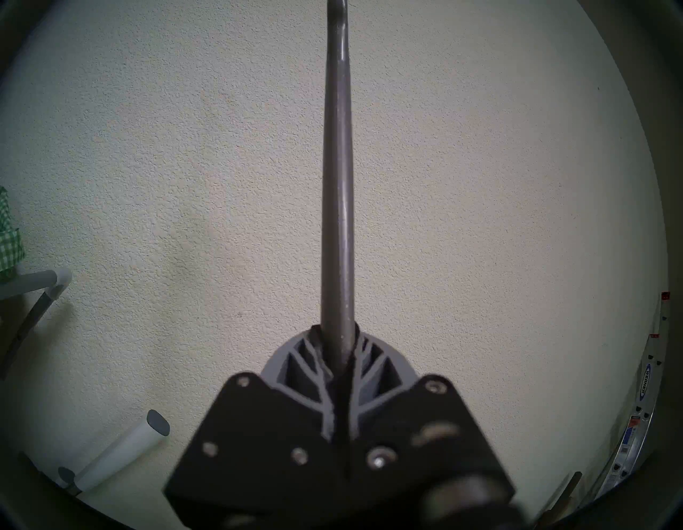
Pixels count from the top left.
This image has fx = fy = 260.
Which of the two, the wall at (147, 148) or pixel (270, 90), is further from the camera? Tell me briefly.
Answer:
Comparing pixel (270, 90) and the wall at (147, 148), the more distant object is pixel (270, 90).
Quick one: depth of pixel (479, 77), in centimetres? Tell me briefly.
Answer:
From the lens, pixel (479, 77) is about 39.4 centimetres away.
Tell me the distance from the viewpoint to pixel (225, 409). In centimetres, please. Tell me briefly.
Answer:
The camera sees pixel (225, 409) at a depth of 6.5 centimetres.
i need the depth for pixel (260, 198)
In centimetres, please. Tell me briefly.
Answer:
The camera sees pixel (260, 198) at a depth of 28.6 centimetres.
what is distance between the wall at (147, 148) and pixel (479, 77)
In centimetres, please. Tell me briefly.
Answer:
The Euclidean distance from the wall at (147, 148) to pixel (479, 77) measures 50.9 centimetres.
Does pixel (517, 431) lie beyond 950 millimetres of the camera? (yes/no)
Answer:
No
